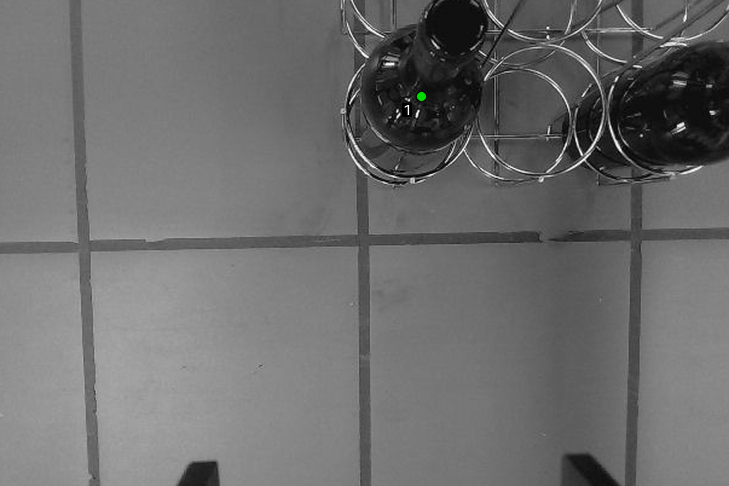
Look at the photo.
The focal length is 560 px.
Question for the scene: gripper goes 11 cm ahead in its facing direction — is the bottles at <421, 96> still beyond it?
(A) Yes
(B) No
(A)
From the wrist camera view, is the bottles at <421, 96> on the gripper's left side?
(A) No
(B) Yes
(A)
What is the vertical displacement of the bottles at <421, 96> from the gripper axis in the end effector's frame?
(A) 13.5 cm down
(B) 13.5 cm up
(B)
